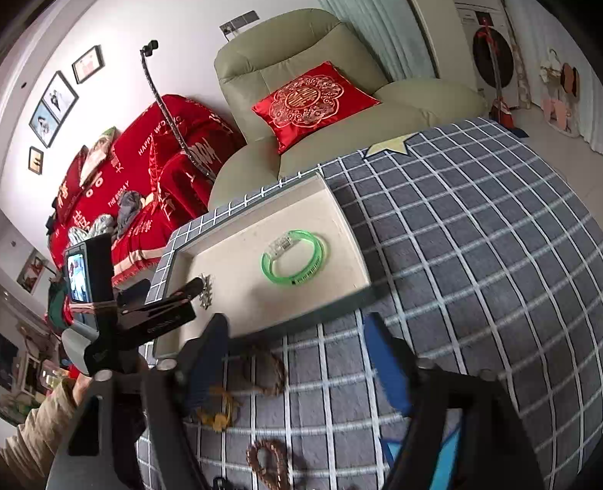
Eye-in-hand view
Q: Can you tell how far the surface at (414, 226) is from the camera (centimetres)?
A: ~24.4 centimetres
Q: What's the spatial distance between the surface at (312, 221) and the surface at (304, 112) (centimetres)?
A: ~62.3 centimetres
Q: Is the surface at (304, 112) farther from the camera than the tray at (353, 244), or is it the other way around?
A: The surface at (304, 112)
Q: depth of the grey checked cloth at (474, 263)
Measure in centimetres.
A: ~18.4 centimetres
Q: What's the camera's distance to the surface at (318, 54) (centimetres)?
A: ~86.1 centimetres
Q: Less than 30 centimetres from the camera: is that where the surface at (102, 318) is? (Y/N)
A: Y
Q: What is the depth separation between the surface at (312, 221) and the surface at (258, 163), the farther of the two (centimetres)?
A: ~41.9 centimetres
